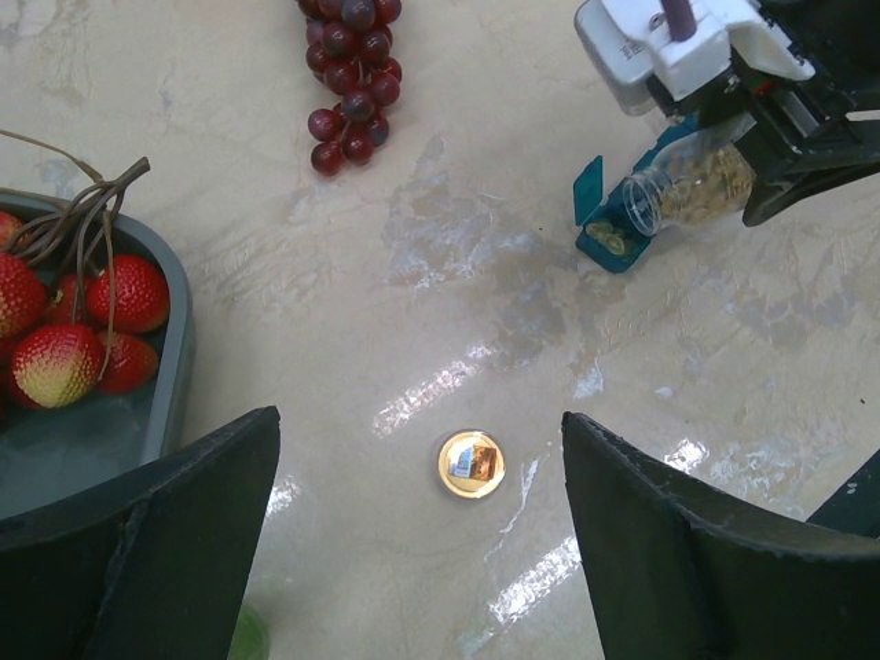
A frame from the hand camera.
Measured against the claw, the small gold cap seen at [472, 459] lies right.
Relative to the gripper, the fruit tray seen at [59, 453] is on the left.
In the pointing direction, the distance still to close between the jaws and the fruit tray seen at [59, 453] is 69 mm.
